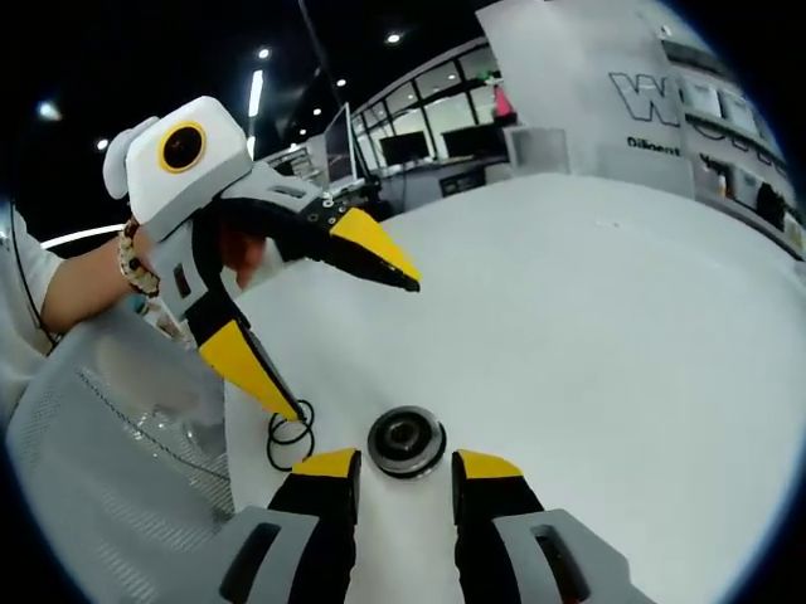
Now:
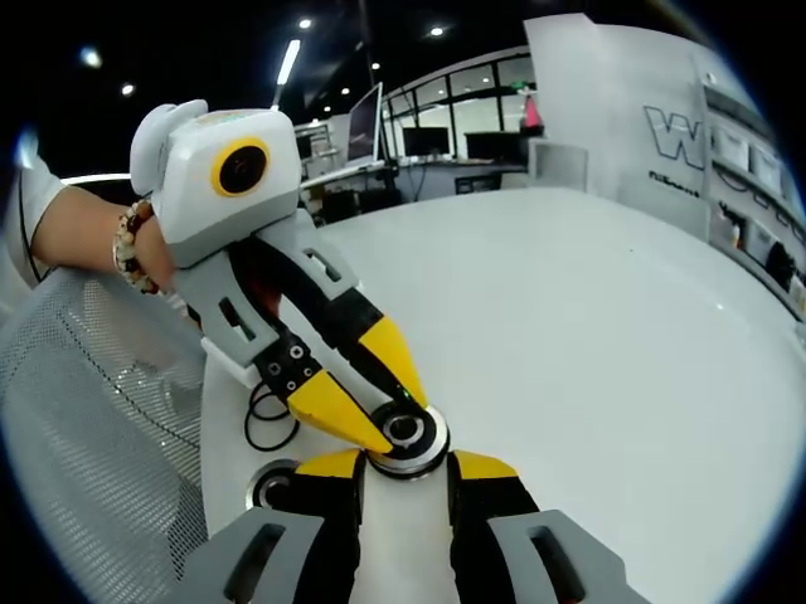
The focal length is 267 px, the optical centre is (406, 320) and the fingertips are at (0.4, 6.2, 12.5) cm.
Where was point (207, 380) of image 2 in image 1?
[227, 414]
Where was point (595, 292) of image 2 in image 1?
[583, 275]
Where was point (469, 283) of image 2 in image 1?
[459, 287]
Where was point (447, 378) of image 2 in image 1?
[444, 379]
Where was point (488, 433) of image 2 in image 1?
[488, 431]
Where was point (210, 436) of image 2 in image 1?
[237, 464]
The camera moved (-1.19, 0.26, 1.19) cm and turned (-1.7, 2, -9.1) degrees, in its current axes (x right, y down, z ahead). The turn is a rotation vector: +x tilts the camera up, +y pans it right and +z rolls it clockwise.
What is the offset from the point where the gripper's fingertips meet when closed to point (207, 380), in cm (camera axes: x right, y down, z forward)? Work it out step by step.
Match in image 1: (227, 414)
Lens distortion: too large to triangulate
Depth by eye ≈ 18.3 cm
Right of the camera ≈ -17.6 cm
Down from the camera ≈ 5.3 cm
Offset = (right, down, depth) − fingertips = (-17.6, 5.3, 18.3) − (0.4, 6.2, 12.5) = (-18.0, -0.9, 5.8) cm
Between the fingers? no
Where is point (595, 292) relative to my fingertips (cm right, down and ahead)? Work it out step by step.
Match in image 1: (583, 275)
Lens distortion: too large to triangulate
Depth by eye ≈ 22.9 cm
Right of the camera ≈ 19.9 cm
Down from the camera ≈ -2.9 cm
Offset = (right, down, depth) − fingertips = (19.9, -2.9, 22.9) − (0.4, 6.2, 12.5) = (19.5, -9.1, 10.4) cm
Between the fingers? no
